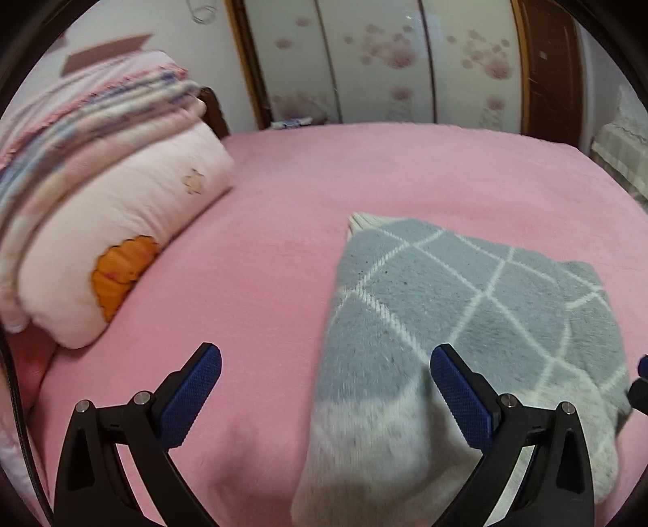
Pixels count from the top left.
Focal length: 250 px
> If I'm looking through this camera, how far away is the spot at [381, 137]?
79.4 cm.
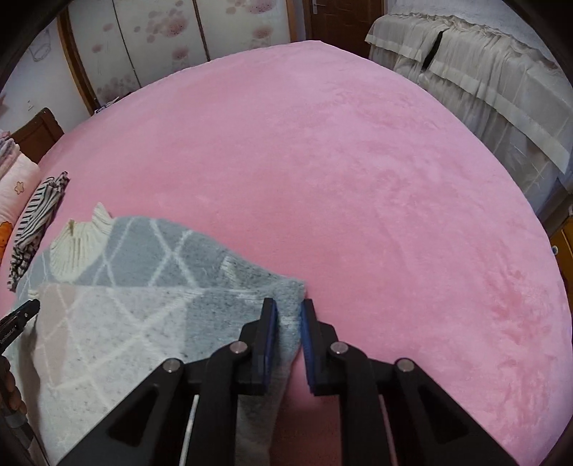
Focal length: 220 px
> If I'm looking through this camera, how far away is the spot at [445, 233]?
13.1 cm.
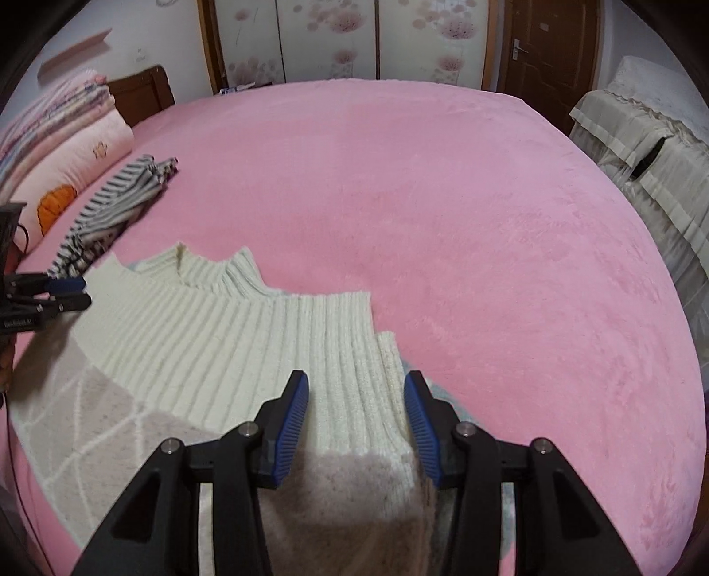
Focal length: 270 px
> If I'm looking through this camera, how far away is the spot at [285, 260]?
20.2 cm.
